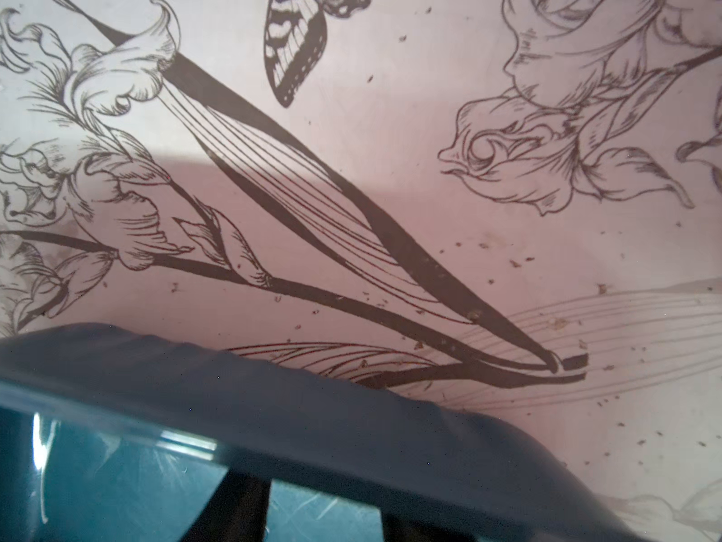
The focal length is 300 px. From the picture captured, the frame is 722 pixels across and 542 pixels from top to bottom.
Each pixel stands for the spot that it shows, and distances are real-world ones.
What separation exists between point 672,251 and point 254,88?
0.159 meters

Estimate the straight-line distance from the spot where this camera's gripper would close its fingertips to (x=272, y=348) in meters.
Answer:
0.041

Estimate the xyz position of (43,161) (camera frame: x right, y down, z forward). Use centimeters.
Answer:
(-13.5, -4.3, 11.3)

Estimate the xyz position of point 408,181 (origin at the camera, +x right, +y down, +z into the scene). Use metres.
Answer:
(0.017, -0.031, 0.116)

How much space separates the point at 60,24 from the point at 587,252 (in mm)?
220

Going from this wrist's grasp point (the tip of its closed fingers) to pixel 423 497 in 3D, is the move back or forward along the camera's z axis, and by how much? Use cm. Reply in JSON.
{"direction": "back", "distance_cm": 2.8}

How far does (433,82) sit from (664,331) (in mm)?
116

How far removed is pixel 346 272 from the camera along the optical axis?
0.389 feet

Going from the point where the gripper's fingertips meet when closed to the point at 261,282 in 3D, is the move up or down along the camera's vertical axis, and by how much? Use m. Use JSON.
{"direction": "up", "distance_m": 0.045}

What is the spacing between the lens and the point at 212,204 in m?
0.116

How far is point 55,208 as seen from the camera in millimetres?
115

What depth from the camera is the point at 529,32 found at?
111mm

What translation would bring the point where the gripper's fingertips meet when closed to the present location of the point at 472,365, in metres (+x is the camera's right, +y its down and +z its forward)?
(0.053, -0.016, 0.027)

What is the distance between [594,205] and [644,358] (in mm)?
54

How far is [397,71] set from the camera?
0.112 m

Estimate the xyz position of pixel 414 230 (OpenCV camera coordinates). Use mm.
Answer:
(19, -14, 117)

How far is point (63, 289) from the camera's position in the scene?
0.118 metres

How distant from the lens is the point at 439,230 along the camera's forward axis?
118 mm

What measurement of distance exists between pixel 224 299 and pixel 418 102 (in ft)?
0.337

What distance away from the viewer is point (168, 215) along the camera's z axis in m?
0.116

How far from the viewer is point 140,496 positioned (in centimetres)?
12.5

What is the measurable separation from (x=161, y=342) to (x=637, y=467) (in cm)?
18.8
